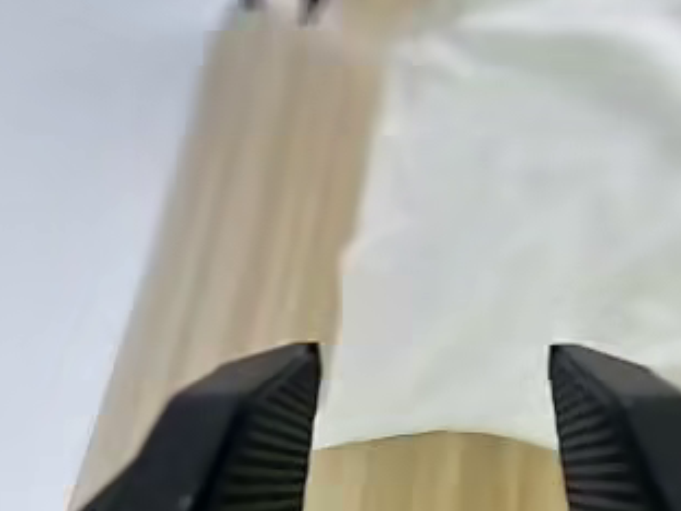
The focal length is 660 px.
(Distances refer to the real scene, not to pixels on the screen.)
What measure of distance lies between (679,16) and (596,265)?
98 millimetres

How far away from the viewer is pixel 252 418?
72 mm

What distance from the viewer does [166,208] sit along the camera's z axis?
854mm

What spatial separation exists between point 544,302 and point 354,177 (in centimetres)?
21.3

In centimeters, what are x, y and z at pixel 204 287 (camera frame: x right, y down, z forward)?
(-12.4, 3.0, 63.1)

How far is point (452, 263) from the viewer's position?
0.998 ft

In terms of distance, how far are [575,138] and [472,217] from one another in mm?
61

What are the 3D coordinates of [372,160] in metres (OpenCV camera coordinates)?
(0.021, -0.059, 0.418)

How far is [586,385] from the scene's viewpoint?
0.08 meters

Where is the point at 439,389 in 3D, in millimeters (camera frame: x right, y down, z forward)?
(43, 58, 279)

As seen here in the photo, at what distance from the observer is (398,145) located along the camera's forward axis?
396 millimetres

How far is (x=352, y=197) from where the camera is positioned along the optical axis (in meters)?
0.43

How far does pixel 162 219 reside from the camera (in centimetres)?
84.9

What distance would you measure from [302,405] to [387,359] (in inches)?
9.38

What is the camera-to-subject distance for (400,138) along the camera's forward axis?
0.40m

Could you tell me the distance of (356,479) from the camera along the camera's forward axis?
0.31m
